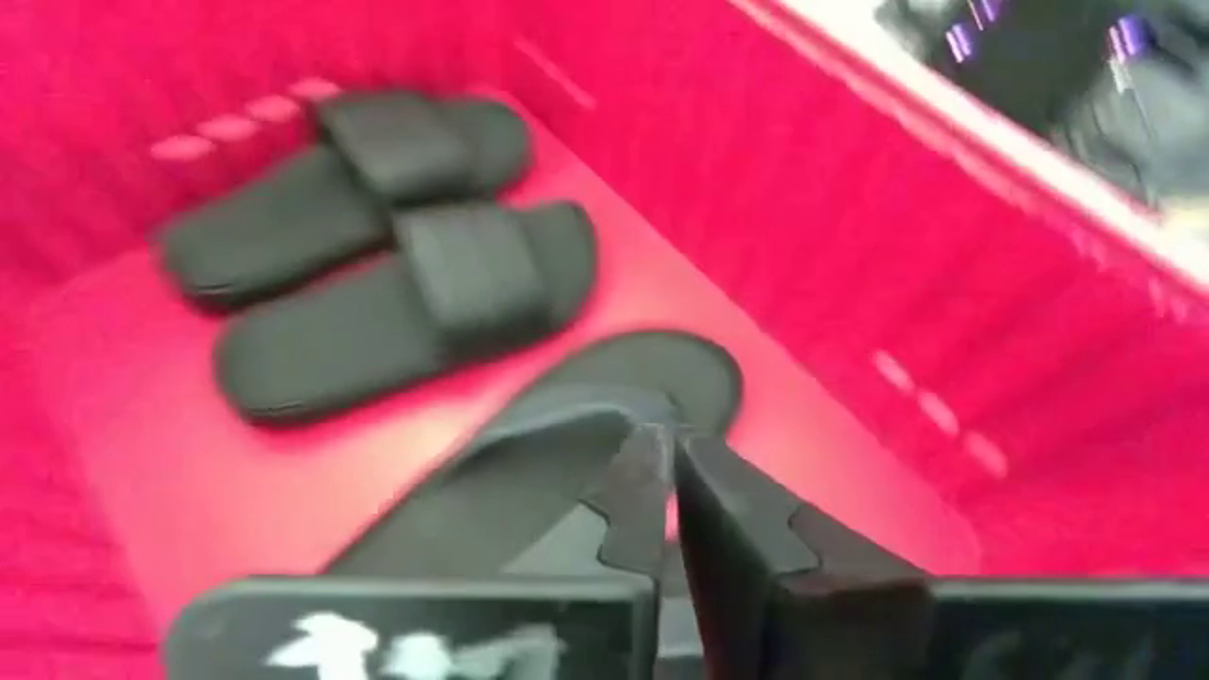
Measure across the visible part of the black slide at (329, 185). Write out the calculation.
Actual span ≈ 25.6 cm
Edges: (165, 265), (500, 104)
Span in the image = √((500 − 165)² + (265 − 104)²) = 372 px
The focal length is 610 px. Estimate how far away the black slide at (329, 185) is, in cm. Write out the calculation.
Distance from the camera = focal length × actual span / span in the image = 610 × 25.6 / 372 = 42.0 cm
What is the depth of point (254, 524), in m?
0.344
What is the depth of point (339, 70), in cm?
43.1
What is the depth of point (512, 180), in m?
0.466
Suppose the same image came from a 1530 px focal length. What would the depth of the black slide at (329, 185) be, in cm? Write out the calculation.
Distance from the camera = focal length × actual span / span in the image = 1530 × 25.6 / 372 = 105.3 cm
